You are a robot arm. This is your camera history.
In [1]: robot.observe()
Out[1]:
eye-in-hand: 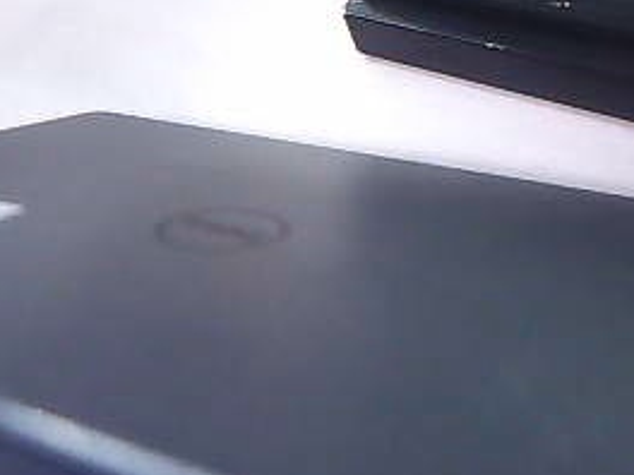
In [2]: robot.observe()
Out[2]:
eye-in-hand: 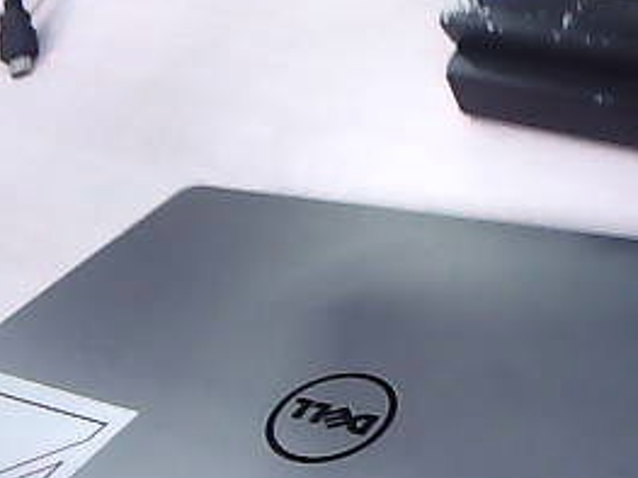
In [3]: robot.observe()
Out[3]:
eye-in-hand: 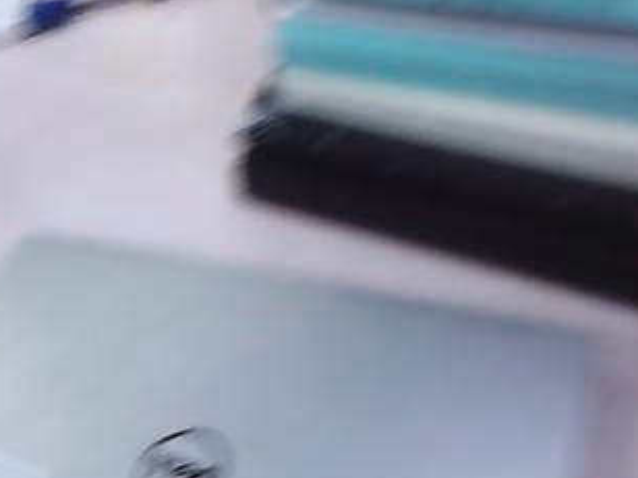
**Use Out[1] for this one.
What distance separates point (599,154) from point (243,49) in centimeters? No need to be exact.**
18

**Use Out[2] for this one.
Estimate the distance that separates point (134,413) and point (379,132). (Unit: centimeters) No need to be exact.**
18

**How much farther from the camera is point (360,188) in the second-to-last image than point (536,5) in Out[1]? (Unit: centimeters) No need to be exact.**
8

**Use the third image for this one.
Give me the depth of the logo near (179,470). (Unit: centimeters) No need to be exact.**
43

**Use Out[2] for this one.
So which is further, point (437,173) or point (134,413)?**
point (437,173)

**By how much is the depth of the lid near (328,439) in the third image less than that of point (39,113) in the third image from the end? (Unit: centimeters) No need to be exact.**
11

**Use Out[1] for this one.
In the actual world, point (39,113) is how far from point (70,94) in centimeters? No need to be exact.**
2

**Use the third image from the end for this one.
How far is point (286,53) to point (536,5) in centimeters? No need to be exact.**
14

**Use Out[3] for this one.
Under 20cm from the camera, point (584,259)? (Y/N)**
N

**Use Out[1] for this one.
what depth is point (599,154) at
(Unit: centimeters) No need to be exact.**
40

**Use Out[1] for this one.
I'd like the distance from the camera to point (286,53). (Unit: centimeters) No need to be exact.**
49

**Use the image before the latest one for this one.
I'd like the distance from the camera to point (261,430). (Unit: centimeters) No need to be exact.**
33

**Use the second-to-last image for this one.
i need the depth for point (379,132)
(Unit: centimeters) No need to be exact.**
48

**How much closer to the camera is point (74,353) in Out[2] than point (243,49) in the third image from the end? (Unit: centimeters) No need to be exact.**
10

